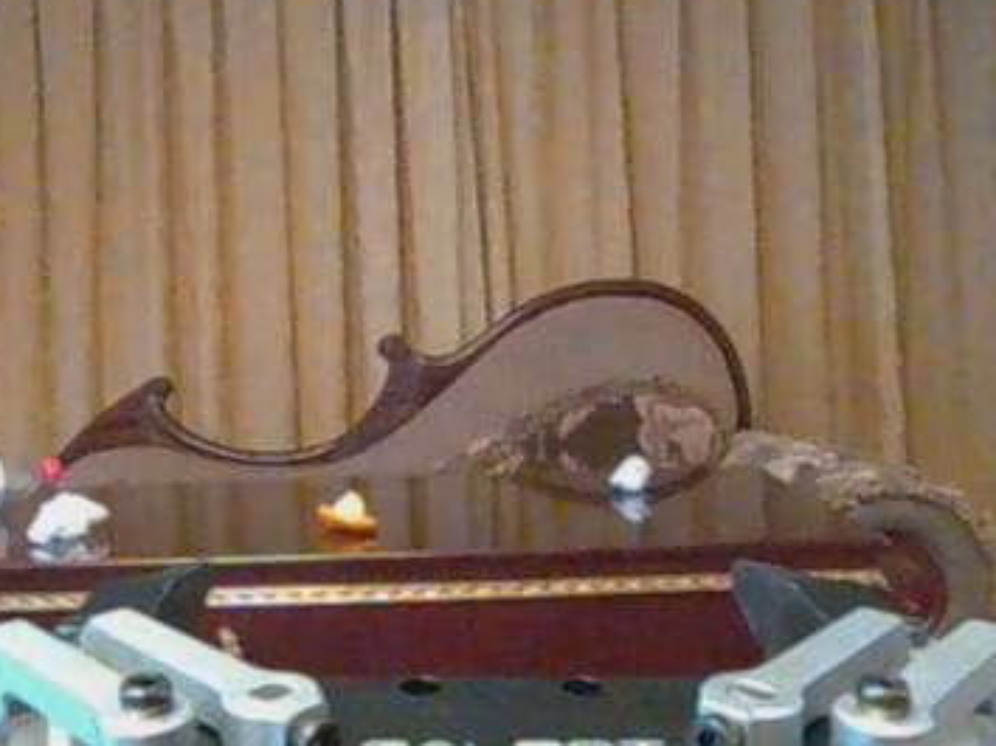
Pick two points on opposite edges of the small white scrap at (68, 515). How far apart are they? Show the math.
Actual size ≈ 7.1 cm
Edges: (32, 522), (104, 509)
Size in the image = √((104 − 32)² + (522 − 509)²) = 73 px
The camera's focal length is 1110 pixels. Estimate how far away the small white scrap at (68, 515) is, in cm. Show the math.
Depth = focal length × actual size / size in the image = 1110 × 7.1 / 73 = 108.0 cm
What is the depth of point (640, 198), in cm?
311.7
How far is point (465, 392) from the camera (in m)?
2.566
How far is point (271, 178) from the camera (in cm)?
311.6
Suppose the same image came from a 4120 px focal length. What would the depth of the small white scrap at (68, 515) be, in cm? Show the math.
Depth = focal length × actual size / size in the image = 4120 × 7.1 / 73 = 400.7 cm
